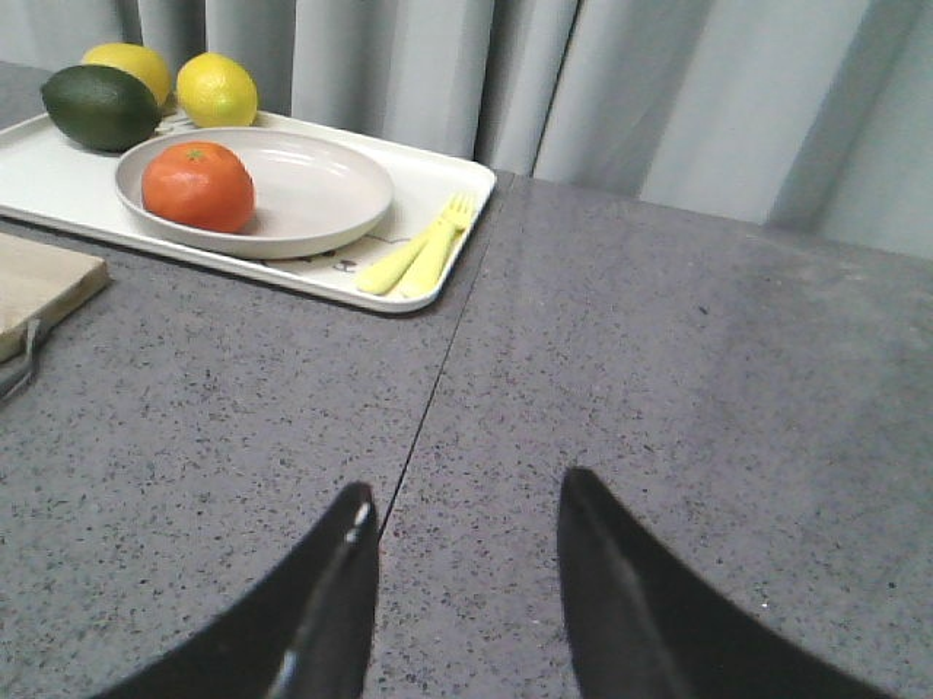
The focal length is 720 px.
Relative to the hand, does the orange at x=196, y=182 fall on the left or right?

From what I can see, left.

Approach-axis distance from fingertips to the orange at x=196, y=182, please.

That'd be 14.4 in.

